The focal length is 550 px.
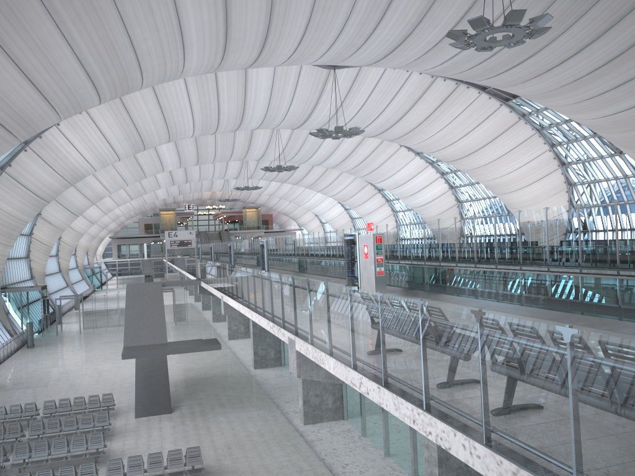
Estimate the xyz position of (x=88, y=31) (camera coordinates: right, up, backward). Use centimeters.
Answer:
(-886, 802, -2132)

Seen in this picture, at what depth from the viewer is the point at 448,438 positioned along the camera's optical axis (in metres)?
4.87

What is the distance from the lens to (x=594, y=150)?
44.7 m

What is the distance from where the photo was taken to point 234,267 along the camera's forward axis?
16568 millimetres

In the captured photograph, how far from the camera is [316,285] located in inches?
333

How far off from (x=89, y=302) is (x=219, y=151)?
22.8 m

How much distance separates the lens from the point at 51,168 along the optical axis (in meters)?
38.6

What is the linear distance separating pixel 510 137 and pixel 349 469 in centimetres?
3857

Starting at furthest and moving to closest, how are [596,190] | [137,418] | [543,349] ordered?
1. [596,190]
2. [137,418]
3. [543,349]

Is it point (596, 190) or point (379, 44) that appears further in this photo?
point (596, 190)

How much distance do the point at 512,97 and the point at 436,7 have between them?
1980 centimetres

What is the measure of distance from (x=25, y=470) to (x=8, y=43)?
581 inches

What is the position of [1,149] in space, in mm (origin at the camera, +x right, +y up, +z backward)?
(-14160, 3988, -24646)

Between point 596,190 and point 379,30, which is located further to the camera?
point 596,190

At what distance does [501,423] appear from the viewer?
408 centimetres

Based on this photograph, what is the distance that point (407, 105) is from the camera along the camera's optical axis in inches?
1770

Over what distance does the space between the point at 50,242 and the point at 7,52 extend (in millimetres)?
41588

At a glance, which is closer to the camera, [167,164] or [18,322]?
[18,322]

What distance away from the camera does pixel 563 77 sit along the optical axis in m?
32.4

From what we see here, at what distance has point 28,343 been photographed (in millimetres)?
39225

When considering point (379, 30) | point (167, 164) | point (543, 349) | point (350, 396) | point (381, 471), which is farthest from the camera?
point (167, 164)

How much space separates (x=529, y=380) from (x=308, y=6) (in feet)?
78.0

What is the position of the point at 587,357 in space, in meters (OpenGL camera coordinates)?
(1.59, -0.71, -3.25)
